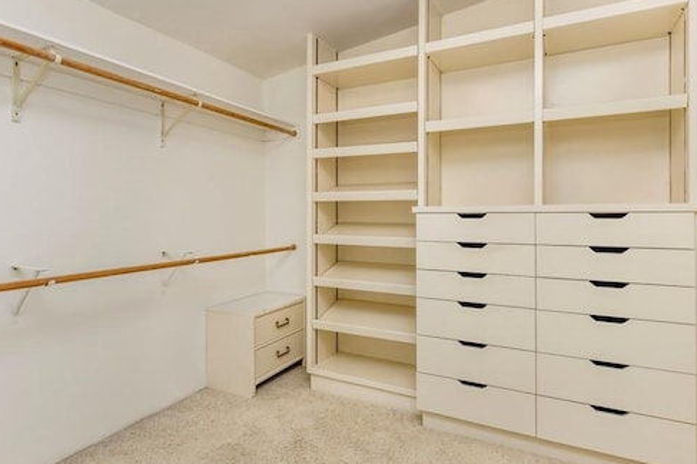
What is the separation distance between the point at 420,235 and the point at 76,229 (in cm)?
167

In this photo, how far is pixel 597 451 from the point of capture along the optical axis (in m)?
1.80

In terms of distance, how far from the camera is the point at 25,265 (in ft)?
5.31

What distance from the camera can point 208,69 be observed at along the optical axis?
101 inches

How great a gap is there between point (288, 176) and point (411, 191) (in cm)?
116

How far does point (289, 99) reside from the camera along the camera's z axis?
3.06 meters

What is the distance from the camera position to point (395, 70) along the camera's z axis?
2549mm

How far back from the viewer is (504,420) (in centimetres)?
196

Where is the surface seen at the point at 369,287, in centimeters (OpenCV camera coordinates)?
(12, 33, 242)

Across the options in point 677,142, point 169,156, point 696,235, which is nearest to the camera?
point 696,235

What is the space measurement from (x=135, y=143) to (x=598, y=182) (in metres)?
2.47

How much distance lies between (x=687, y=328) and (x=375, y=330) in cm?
140

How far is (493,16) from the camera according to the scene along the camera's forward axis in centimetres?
239

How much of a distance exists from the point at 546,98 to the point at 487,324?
4.28ft

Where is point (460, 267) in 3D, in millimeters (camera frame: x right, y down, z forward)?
(547, 171, 2033)

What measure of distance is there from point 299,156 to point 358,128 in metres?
0.50

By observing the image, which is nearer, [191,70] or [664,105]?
[664,105]

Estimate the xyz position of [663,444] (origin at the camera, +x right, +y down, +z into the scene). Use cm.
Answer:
(124, 84, 169)

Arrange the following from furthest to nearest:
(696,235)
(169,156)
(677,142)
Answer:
(169,156) → (677,142) → (696,235)

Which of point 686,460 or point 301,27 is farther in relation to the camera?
point 301,27

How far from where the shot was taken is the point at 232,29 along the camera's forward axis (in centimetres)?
233

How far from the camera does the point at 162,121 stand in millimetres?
2217
